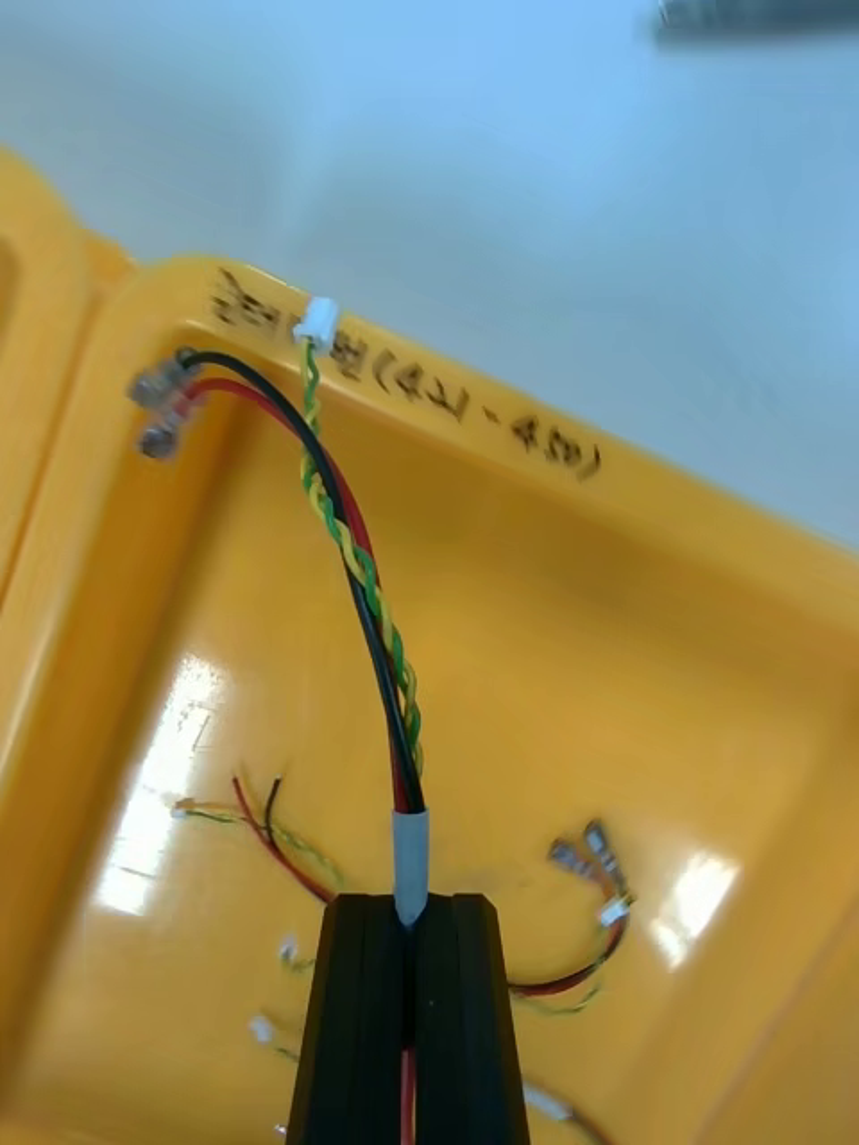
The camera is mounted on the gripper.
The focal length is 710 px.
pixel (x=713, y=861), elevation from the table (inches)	0.0
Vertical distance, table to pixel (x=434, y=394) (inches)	2.6
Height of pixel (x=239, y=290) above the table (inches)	2.6
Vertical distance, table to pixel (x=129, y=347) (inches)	2.6
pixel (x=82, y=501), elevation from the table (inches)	2.6
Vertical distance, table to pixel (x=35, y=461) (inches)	2.6
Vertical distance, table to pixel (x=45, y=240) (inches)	2.6
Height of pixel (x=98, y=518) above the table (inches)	2.6
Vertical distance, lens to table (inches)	8.8
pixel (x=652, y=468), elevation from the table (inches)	2.6
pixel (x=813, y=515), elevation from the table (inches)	0.0
